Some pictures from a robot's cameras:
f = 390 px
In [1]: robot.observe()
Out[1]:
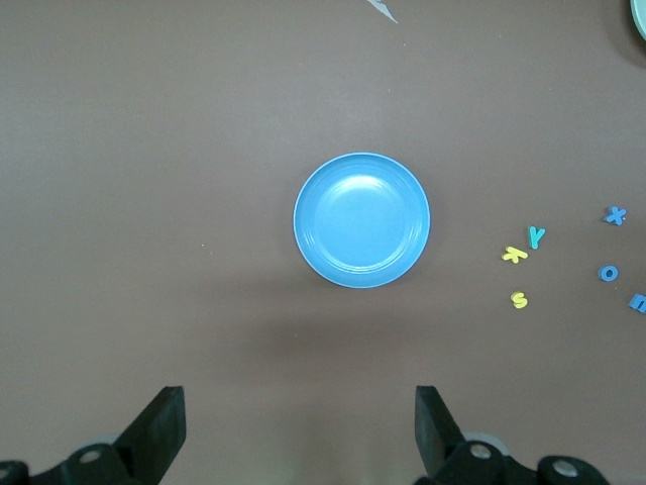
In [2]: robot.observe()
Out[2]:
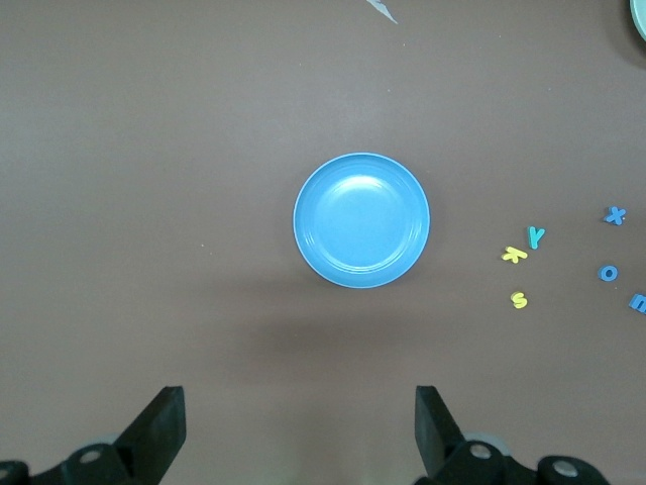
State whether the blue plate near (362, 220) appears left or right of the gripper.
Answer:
right
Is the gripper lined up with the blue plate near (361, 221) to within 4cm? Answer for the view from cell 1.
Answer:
no
